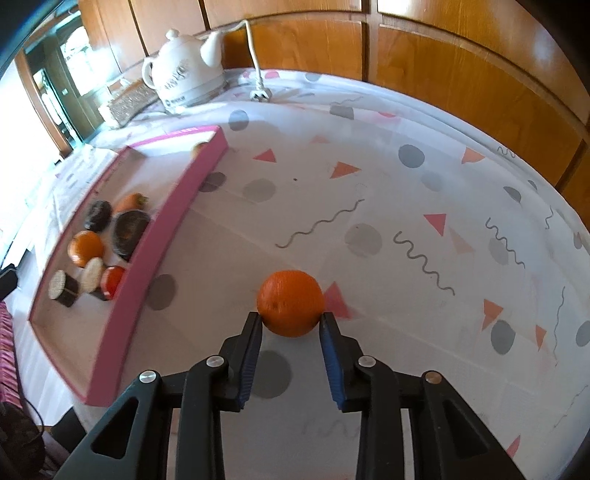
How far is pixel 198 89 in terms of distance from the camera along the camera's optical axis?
33.2cm

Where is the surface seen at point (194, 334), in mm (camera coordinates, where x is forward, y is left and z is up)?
(143, 67, -54)

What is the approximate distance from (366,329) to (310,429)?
75mm

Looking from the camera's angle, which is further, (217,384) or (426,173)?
(426,173)

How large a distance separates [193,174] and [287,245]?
117 mm

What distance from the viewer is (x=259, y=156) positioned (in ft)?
0.757

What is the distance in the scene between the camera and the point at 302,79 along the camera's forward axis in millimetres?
315

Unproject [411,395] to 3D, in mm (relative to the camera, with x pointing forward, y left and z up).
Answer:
(61, -43, -49)

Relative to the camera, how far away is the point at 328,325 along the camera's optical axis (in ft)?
0.343

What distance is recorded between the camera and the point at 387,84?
0.264 metres

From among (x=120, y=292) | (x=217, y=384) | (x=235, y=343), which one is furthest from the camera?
(x=120, y=292)

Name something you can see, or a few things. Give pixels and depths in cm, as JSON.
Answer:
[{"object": "pink tray", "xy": [154, 236], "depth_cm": 15.9}]

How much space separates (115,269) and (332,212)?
18.9 centimetres

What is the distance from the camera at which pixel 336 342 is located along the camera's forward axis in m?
0.091

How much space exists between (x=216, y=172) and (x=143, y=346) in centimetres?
18.4

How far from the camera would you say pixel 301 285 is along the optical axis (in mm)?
119

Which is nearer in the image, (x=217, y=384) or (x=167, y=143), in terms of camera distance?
(x=217, y=384)

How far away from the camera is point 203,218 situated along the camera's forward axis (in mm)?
193
